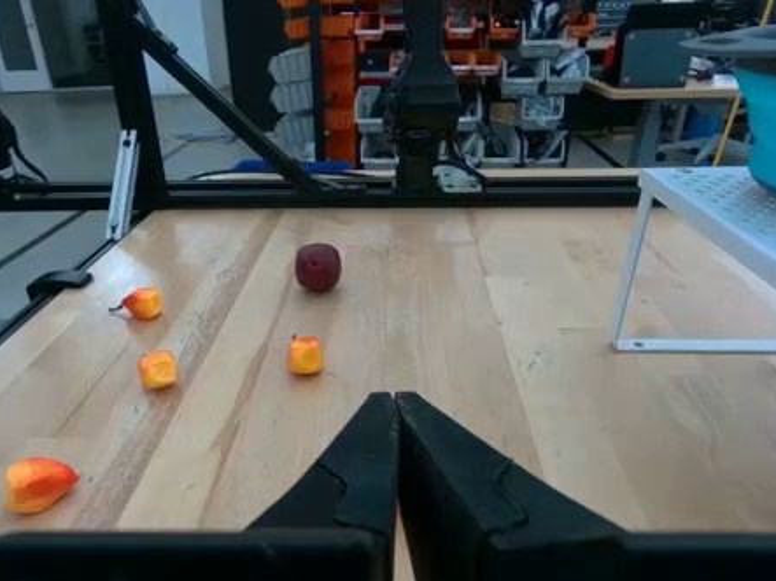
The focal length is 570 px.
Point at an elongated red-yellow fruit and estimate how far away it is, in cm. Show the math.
Location: (42, 478)
Edges: (42, 457), (42, 510)
Size in the image = 510 - 457 = 53 px
Real size ~ 2.9 cm
Distance = focal length * real size / size in the image = 570 * 2.9 / 53 = 31.2 cm
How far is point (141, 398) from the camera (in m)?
0.404
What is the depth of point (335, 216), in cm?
73.4
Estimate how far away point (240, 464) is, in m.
0.342
